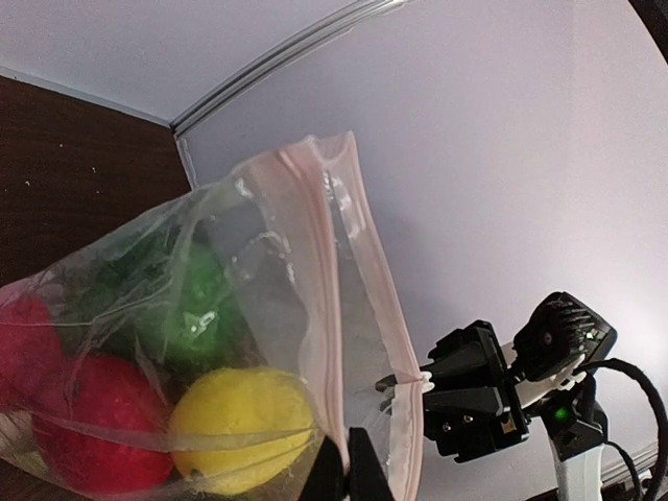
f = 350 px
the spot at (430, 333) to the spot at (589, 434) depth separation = 31.5 centimetres
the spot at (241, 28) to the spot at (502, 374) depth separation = 25.9 centimetres
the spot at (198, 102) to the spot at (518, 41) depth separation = 11.1 centimetres
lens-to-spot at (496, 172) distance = 53.1 centimetres
